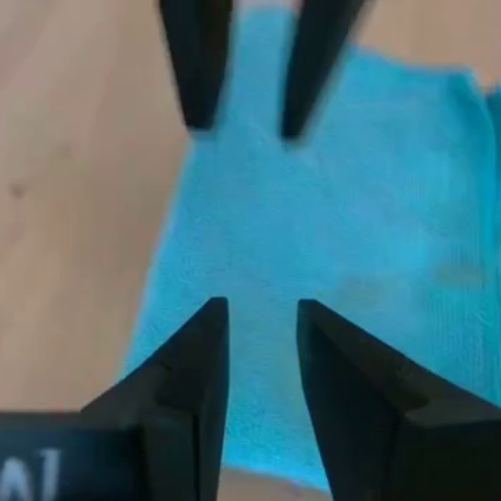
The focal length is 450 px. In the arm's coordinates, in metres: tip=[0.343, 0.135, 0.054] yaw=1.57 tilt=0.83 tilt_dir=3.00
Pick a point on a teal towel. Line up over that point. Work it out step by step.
Teal towel: at (354, 220)
Spot straight below the gripper: (225, 378)
Gap right in the image ≈ 0.056 m
Gap up in the image ≈ 0.069 m
Image right, in the arm's axes = (cos(yaw), sin(yaw)) = (cos(1.57), sin(1.57)) = (0.001, 1.000)
Image up, in the arm's axes = (-sin(yaw), cos(yaw)) = (-1.000, 0.001)
Move = gap right * image right + gap up * image up = 0.056 * (0.001, 1.000) + 0.069 * (-1.000, 0.001) = (-0.069, 0.056) m
New position = tip + move = (0.343, 0.135) + (-0.069, 0.056) = (0.274, 0.191) m
Distance to move = sqrt((-0.069)^2 + 0.056^2) = 0.089 m
Lined up before the move (within 0.02 m)? 0.089 >= 0.02, so no
